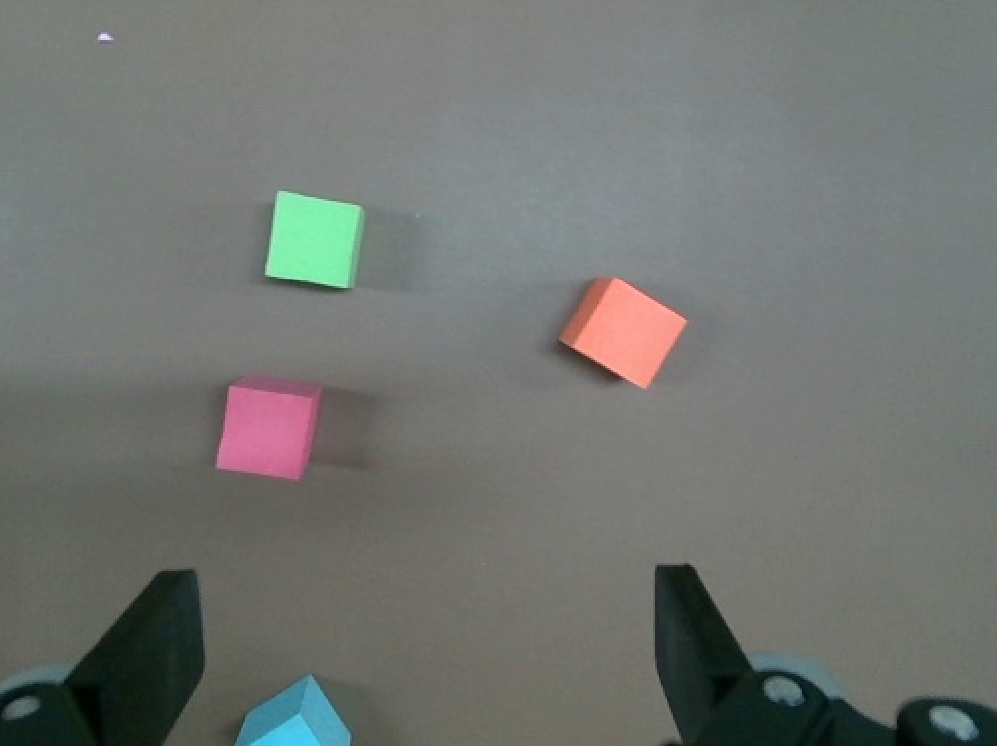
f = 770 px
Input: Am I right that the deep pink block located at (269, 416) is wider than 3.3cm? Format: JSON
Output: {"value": true}
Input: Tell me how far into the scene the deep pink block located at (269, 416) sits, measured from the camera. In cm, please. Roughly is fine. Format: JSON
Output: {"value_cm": 54}
